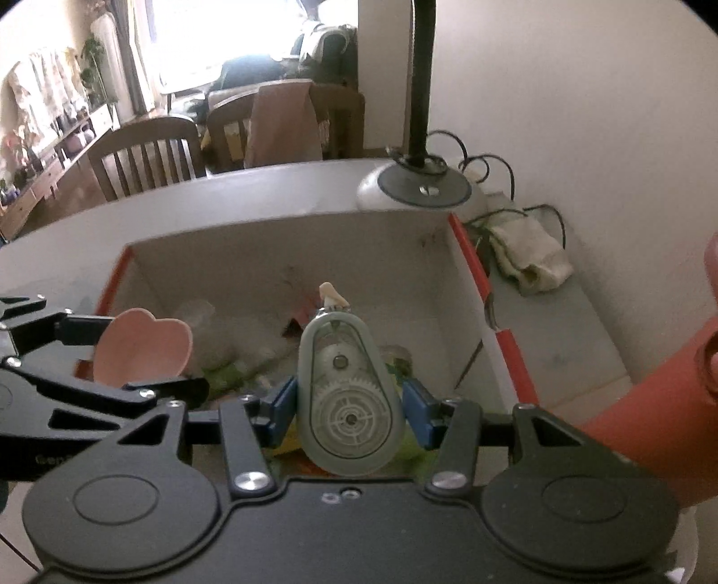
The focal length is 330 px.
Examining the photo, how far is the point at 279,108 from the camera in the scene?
75.4 centimetres

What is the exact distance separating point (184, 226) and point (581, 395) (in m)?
0.503

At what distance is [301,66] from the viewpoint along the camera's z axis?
139.8cm

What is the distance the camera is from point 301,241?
9.94 inches

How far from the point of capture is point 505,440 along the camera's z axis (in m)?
0.083

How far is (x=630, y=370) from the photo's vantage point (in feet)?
0.968

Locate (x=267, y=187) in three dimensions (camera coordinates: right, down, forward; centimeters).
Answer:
(-12.3, -17.8, 45.3)

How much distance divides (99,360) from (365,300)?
0.736 ft

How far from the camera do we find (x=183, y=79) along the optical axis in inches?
97.39

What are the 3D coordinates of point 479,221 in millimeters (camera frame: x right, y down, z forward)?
(152, -107, 372)

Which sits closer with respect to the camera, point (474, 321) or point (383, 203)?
point (474, 321)

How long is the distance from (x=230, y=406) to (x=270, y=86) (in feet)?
2.937

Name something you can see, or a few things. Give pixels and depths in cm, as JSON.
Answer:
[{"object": "dish", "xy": [141, 353], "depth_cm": 16.2}, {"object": "box", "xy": [471, 265], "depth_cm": 20.7}, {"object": "tape dispenser", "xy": [348, 395], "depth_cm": 12.6}]

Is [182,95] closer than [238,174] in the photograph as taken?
No

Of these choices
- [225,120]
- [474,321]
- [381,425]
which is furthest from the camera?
[225,120]

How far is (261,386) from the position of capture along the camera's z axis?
0.240m

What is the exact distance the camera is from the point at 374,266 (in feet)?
0.905

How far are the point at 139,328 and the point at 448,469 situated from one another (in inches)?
7.01
